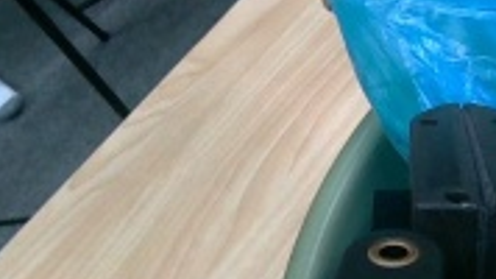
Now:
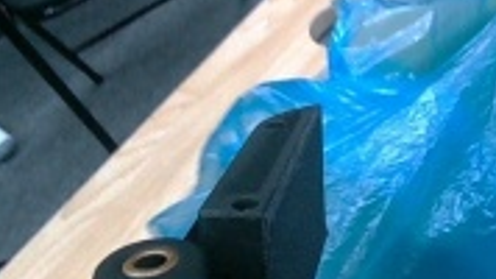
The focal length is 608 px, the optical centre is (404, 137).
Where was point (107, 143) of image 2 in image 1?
[114, 103]
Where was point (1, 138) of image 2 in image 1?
[8, 95]
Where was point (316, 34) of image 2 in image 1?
[327, 3]
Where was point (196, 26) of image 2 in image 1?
out of view
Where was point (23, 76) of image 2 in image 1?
[28, 33]
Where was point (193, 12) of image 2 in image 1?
out of view
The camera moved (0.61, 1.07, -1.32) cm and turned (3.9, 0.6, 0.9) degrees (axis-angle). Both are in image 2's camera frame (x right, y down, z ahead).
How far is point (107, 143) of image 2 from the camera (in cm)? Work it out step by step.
Match in image 1: (114, 103)
Lens distortion: small
Corrected for the turn = (114, 103) rotated by (-3.9, -0.6, -0.9) degrees = (106, 149)
Shift in y = 149 - 143 = 6 px, too small to triangulate
Depth by eye: about 114.2 cm
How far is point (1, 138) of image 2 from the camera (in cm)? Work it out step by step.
Match in image 1: (8, 95)
Lens distortion: small
Corrected for the turn = (8, 95) rotated by (-3.9, -0.6, -0.9) degrees = (-1, 143)
Shift in y = 143 - 138 = 5 px, too small to triangulate
Depth by eye: about 137.1 cm
